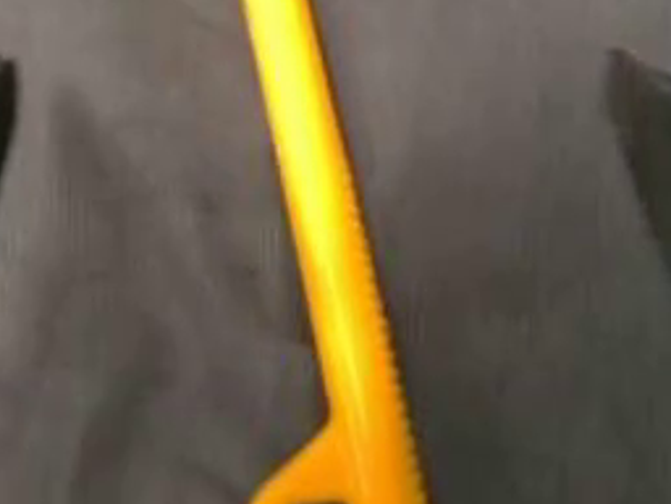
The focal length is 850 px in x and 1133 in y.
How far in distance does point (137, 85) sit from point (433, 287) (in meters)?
0.059

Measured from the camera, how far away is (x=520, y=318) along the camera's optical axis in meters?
0.154

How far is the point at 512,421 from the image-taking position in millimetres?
150

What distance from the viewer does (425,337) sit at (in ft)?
0.494

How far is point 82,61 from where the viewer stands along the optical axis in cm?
15.2

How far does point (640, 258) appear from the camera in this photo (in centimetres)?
15.9

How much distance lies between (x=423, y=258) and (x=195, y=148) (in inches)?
1.68

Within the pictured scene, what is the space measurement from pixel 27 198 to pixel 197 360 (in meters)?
0.038

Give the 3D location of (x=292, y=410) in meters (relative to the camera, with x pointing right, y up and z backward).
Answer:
(-0.008, -0.019, -0.144)

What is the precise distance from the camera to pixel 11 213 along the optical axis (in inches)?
5.76

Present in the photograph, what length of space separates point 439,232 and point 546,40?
1.40 inches

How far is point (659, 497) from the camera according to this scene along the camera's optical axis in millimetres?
150

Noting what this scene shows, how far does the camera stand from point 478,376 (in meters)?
0.151

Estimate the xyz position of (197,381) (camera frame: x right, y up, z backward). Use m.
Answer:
(-0.024, -0.016, -0.144)

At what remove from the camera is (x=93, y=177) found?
149 mm

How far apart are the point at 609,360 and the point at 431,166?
3.9 cm

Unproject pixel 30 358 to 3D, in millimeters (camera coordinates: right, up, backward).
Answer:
(-52, -14, -143)
